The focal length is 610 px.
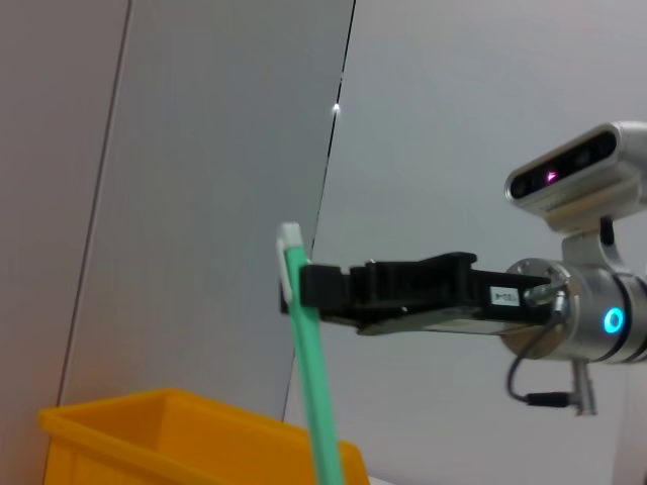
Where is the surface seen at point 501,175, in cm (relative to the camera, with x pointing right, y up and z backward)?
(22.5, 8.5, -75.1)

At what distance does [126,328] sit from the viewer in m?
0.515

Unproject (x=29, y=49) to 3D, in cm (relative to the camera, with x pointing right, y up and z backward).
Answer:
(-18.2, 12.5, -39.4)

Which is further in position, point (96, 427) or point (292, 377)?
point (292, 377)

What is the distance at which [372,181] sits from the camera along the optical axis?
806 millimetres

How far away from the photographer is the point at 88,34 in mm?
435

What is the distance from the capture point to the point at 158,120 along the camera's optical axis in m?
0.511

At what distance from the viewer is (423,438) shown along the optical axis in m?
0.759

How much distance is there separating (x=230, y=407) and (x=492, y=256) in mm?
386

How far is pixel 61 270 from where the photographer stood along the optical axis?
1.455 ft

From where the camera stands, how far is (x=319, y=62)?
76.4 cm

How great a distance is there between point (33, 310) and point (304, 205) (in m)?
0.411

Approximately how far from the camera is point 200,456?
20.01 inches

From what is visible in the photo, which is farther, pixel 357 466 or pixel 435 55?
pixel 435 55

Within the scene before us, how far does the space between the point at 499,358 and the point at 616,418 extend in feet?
0.446

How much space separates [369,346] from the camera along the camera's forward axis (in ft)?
2.592

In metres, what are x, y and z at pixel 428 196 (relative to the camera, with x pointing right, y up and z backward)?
(0.141, 0.062, -0.780)

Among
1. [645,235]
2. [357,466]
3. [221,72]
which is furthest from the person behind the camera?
[645,235]

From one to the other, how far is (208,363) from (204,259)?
114 millimetres

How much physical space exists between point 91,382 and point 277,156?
329 millimetres

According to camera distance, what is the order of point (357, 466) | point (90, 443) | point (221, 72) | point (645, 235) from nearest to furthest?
1. point (90, 443)
2. point (357, 466)
3. point (221, 72)
4. point (645, 235)

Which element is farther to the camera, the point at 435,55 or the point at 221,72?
the point at 435,55

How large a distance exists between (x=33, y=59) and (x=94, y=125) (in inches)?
2.56
